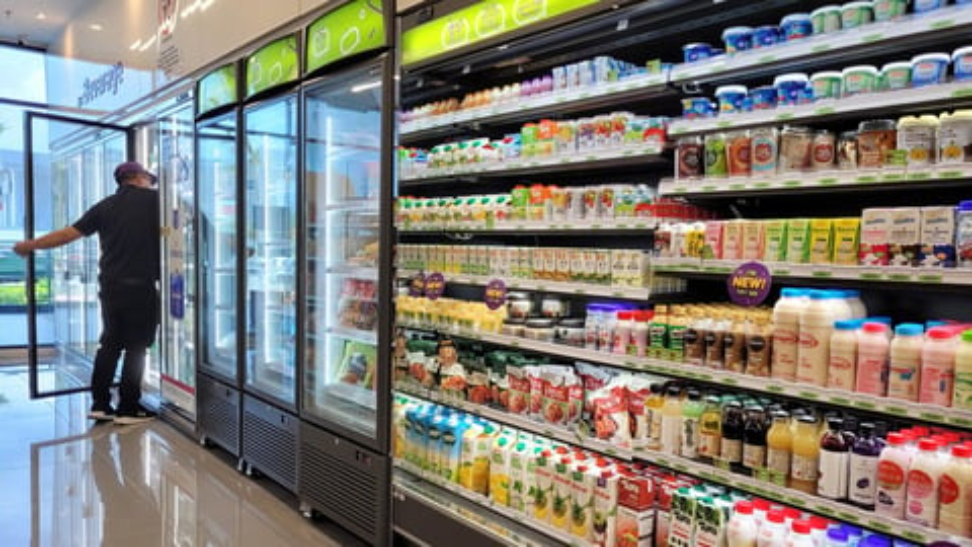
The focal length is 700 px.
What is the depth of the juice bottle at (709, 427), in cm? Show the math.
Edges: (712, 394), (709, 459)
Physical size: about 20.7 cm
Apparent size = sqrt((712 - 709)^2 + (459 - 394)^2) = 65 px
Distance = focal length * physical size / apparent size = 700 * 20.7 / 65 = 222.9 cm
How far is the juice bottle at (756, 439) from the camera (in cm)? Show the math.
Edges: (755, 405), (753, 473)
Physical size: about 20.5 cm
Apparent size = sqrt((755 - 753)^2 + (473 - 405)^2) = 68 px
Distance = focal length * physical size / apparent size = 700 * 20.5 / 68 = 211.0 cm
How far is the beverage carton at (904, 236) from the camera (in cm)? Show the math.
Edges: (905, 207), (903, 265)
Physical size: about 15.0 cm
Apparent size = sqrt((905 - 903)^2 + (265 - 207)^2) = 58 px
Distance = focal length * physical size / apparent size = 700 * 15.0 / 58 = 181.0 cm
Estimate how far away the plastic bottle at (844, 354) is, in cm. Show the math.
Edges: (847, 319), (839, 389)
Physical size: about 19.0 cm
Apparent size = sqrt((847 - 839)^2 + (389 - 319)^2) = 70 px
Distance = focal length * physical size / apparent size = 700 * 19.0 / 70 = 190.0 cm
